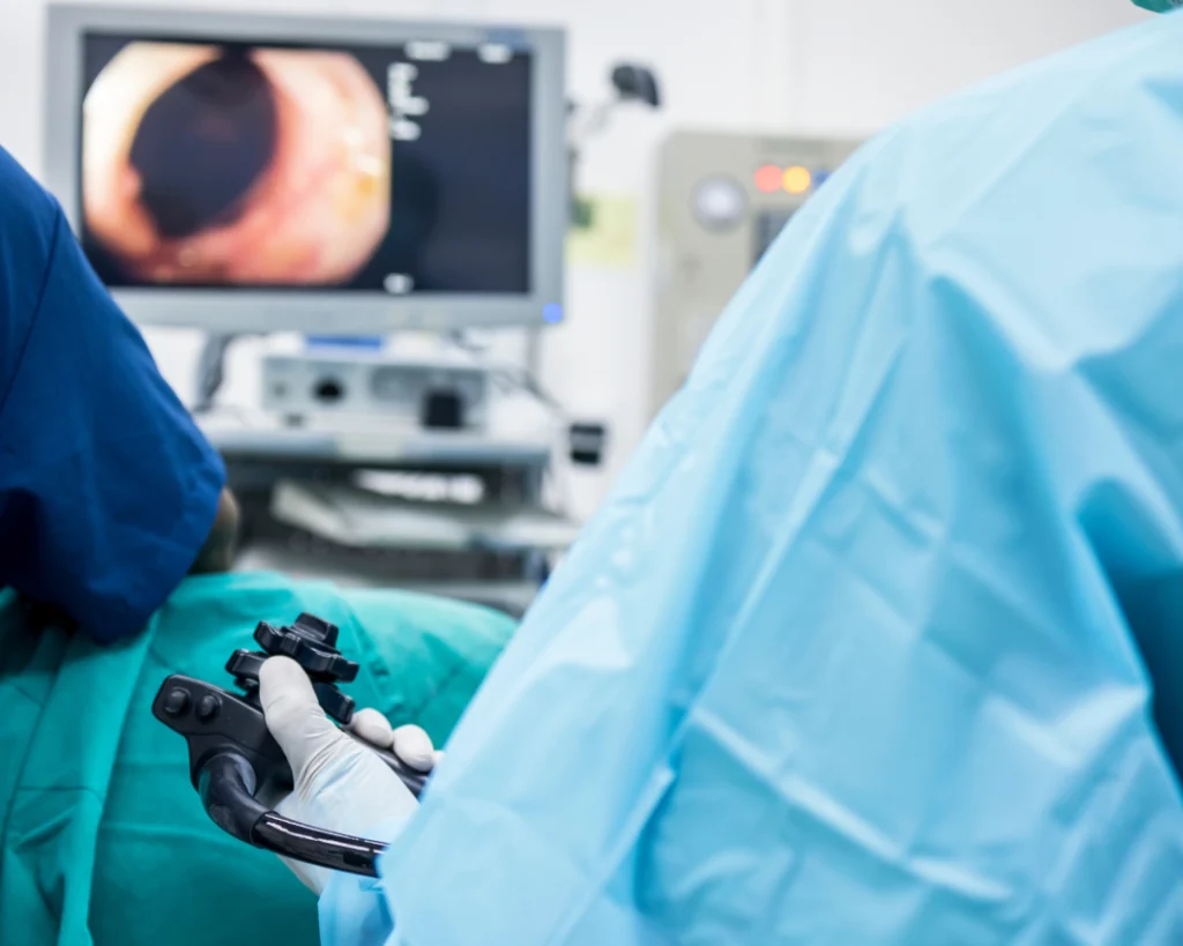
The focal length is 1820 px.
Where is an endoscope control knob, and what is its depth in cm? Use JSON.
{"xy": [321, 687], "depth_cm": 92.5}
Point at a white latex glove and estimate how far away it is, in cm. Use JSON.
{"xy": [335, 761], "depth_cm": 87.8}
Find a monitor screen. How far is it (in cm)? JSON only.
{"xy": [305, 165], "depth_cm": 185.3}
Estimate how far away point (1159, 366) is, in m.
0.657
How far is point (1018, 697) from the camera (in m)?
0.655
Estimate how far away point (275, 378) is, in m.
1.892
